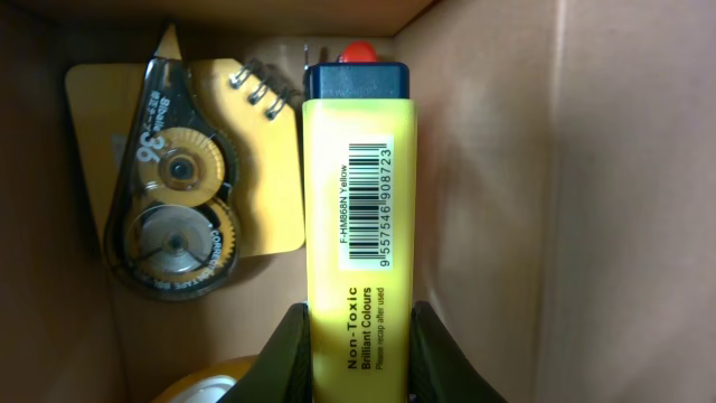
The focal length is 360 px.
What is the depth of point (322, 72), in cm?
7.3
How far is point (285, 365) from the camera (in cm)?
6.3
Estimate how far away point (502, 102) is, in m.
0.090
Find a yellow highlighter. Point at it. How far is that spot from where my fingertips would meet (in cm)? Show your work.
Where the fingertips would meet: pixel (353, 333), depth ≈ 9.5 cm
Yellow highlighter: pixel (359, 108), depth ≈ 7.2 cm
Forward = object depth − fingertip depth = 7.2 − 9.5 = -2.3 cm
Right of the fingertips ≈ 0.1 cm
Down from the fingertips ≈ -5.3 cm
Total distance = √(forward² + right² + down²) = √((-2.3)² + 0.1² + (-5.3)²) = 5.8 cm
